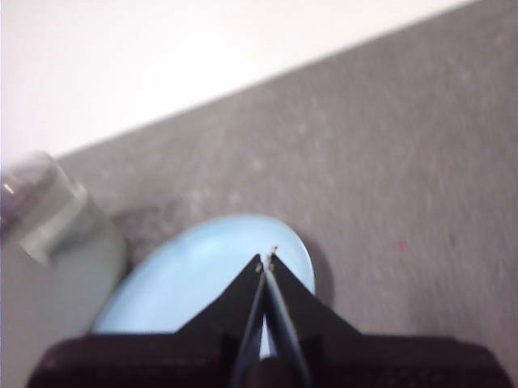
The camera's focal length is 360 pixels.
1. hmm, the blue plate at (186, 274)... left of my hand or right?
Options: right | left
left
2. Would moving the gripper 27cm in its pointing direction leave it still before the blue plate?
Options: Yes | No
No
3. Teleop check: in the wrist view, should I jog up or down to line up with the blue plate, and how far?
Options: 13.6cm down | 13.6cm up
13.6cm down
